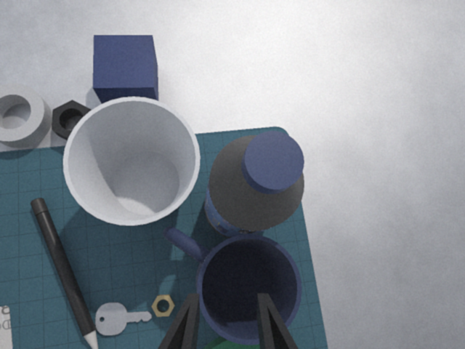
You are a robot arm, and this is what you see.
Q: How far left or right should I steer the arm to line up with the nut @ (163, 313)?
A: left 54 mm
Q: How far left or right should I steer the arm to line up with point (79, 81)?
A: left 142 mm
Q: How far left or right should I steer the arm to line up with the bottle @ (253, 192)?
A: right 13 mm
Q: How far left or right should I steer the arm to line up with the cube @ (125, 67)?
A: left 86 mm
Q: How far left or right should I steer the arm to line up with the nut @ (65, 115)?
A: left 146 mm
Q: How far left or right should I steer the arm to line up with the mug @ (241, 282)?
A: right 11 mm
